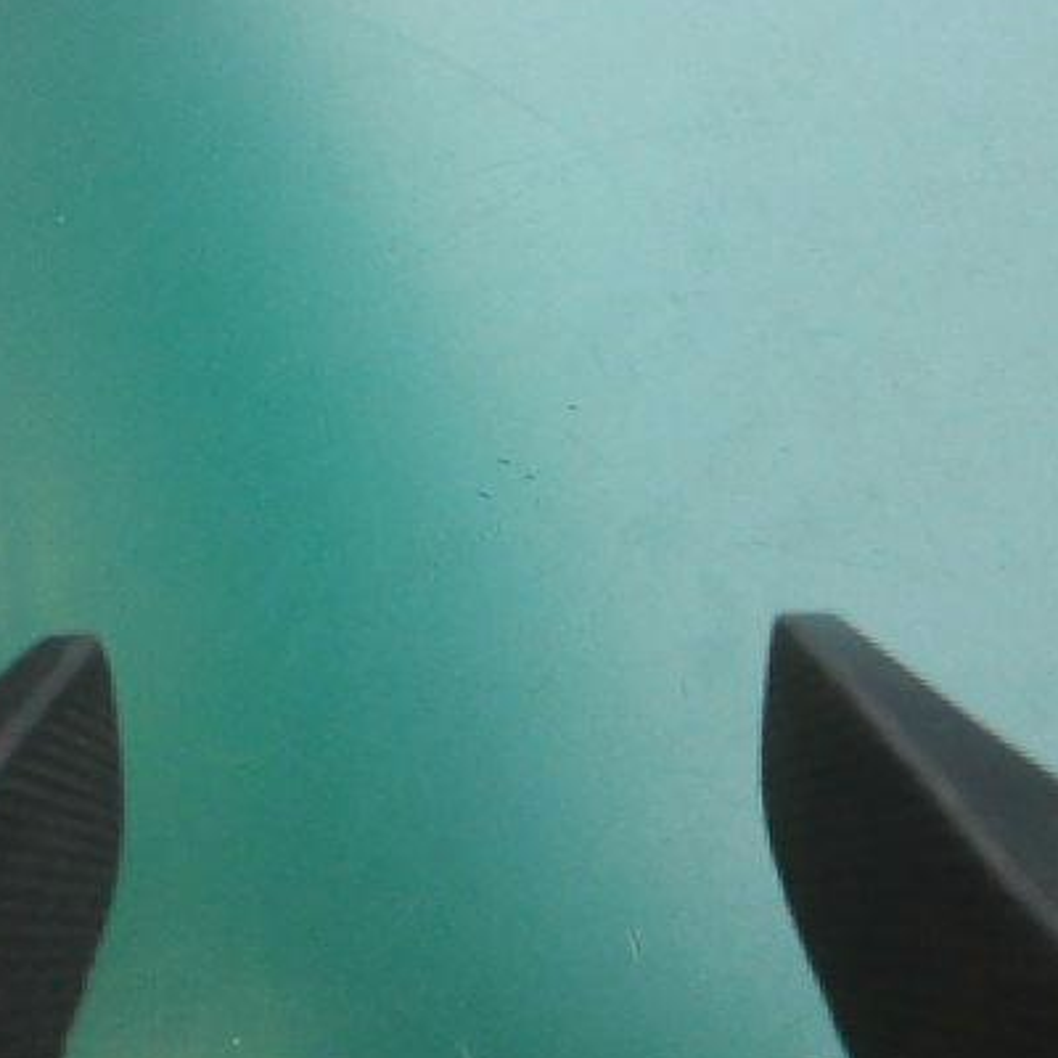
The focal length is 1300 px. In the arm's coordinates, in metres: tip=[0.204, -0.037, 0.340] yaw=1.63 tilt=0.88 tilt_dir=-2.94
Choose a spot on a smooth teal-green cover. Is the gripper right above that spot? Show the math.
Smooth teal-green cover: pixel (435, 202)
Going straight down, the gripper lands at: (618, 967)
Error right in the image ≈ -0.042 m
Error up in the image ≈ 0.260 m
Image right, in the arm's axes = (cos(yaw), sin(yaw)) = (cos(1.63), sin(1.63)) = (-0.059, 0.998)
Image up, in the arm's axes = (-sin(yaw), cos(yaw)) = (-0.998, -0.059)
Move = error right × image right + error up × image up = -0.042 × (-0.059, 0.998) + 0.260 × (-0.998, -0.059) = (-0.257, -0.057) m
Target = tip + move = (0.204, -0.037) + (-0.257, -0.057) = (-0.053, -0.094) m
Distance to move = √((-0.257)² + (-0.057)²) = 0.263 m
Lined up (within 0.02 m)? 0.263 ≥ 0.02, so no
